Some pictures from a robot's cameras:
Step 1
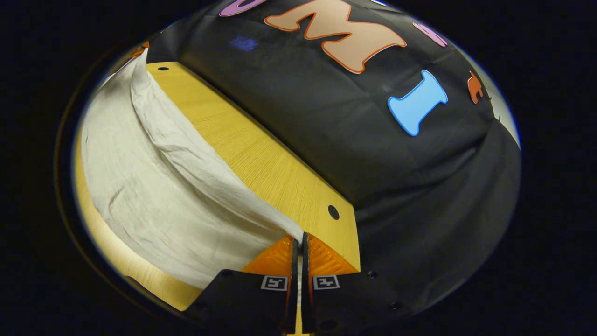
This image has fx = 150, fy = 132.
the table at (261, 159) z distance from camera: 34.4 cm
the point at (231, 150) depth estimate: 28.5 cm
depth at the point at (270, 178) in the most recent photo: 32.2 cm
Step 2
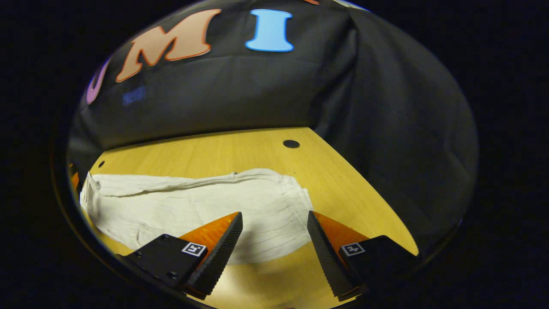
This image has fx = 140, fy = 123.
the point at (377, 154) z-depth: 54.4 cm
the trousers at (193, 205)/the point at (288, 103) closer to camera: The trousers at (193, 205)
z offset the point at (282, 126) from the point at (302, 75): 13.0 cm
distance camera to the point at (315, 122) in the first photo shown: 38.5 cm
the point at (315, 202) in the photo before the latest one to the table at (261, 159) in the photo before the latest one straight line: 18.9 cm
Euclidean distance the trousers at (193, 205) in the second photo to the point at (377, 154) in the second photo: 74.6 cm
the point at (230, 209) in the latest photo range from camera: 20.5 cm
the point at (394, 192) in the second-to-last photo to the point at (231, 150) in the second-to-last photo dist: 62.0 cm
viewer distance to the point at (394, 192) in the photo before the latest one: 53.7 cm
